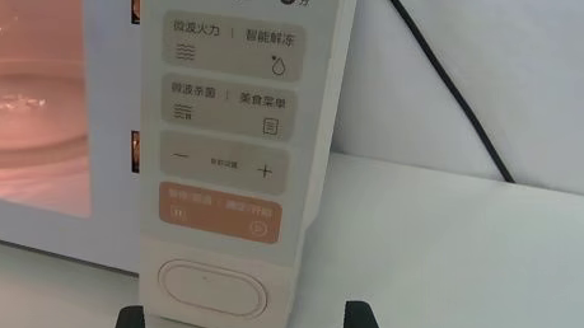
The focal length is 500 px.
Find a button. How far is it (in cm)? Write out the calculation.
Location: (202, 286)
Edge pixels: (159, 276), (266, 301)
Apparent span = sqrt((266 - 159)^2 + (301 - 276)^2) = 110 px
True span ≈ 5.5 cm
Depth = focal length * true span / apparent span = 500 * 5.5 / 110 = 25.0 cm
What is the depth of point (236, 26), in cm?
19.4
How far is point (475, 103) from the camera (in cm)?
45.5
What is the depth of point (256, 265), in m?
0.238
